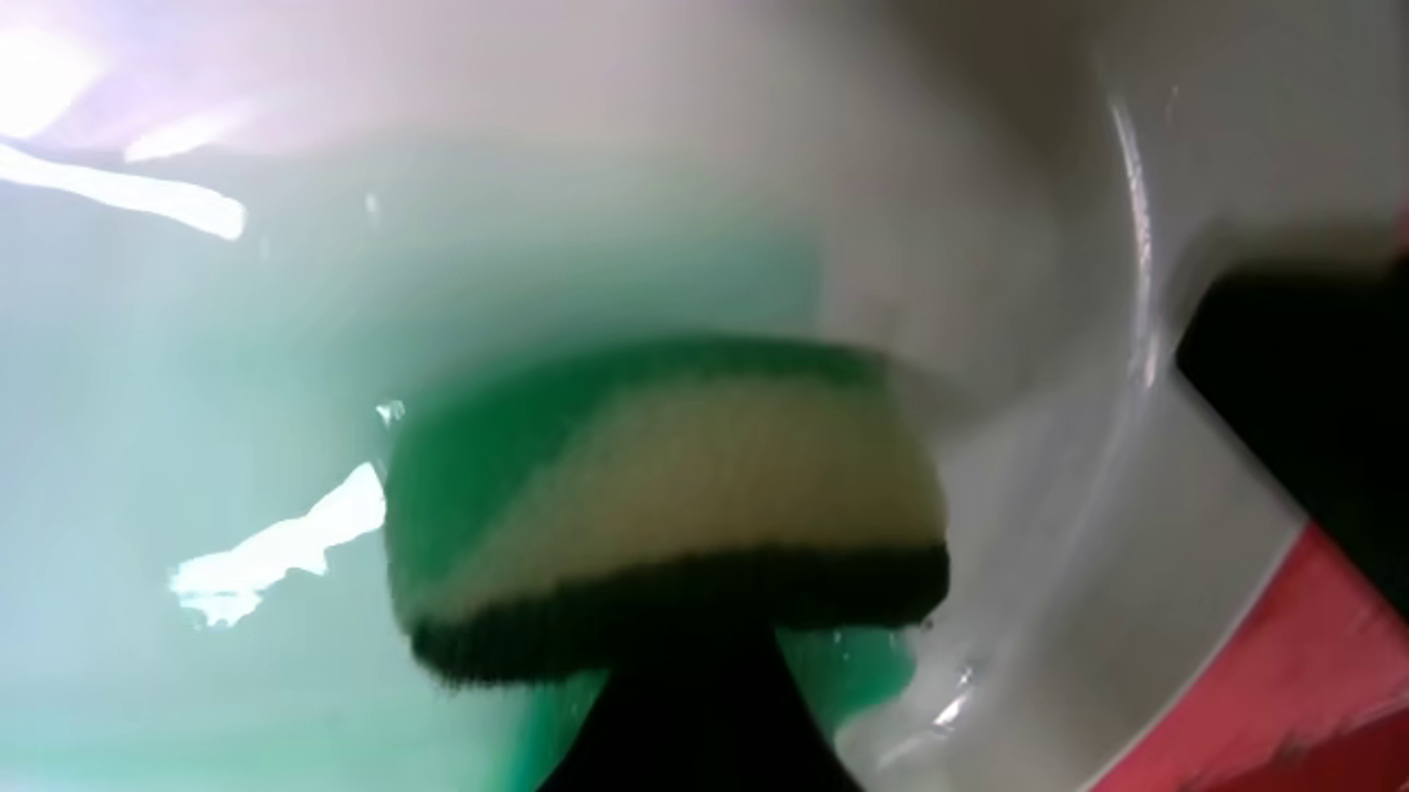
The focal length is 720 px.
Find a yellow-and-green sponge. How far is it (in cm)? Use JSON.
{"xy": [659, 496], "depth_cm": 7.3}
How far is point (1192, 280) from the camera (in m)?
0.087
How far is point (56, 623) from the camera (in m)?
0.071
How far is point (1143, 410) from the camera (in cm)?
9.7
